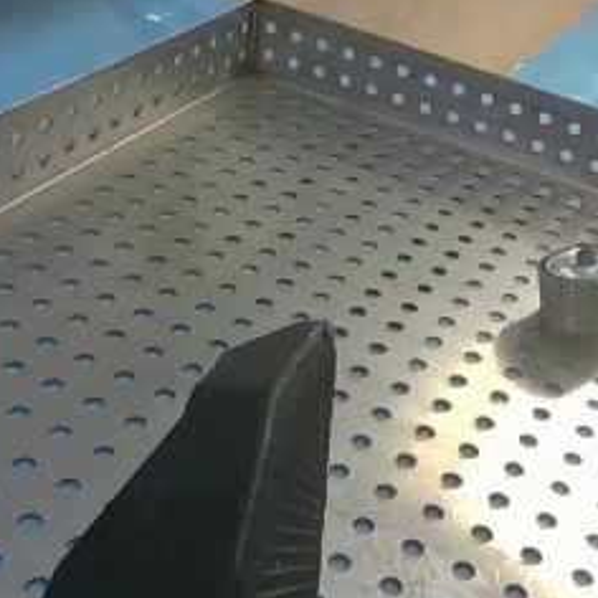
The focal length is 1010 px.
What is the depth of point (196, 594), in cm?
6.6
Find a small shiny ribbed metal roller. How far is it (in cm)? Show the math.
Position in the image: (589, 279)
Opposite edges: (586, 244), (586, 333)
Size in pixels = 333 − 244 = 89 px
Real size ≈ 3.3 cm
Distance from the camera = focal length × real size / size in pixels = 1010 × 3.3 / 89 = 37.4 cm
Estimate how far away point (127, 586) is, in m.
0.067
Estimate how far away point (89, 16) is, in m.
0.528
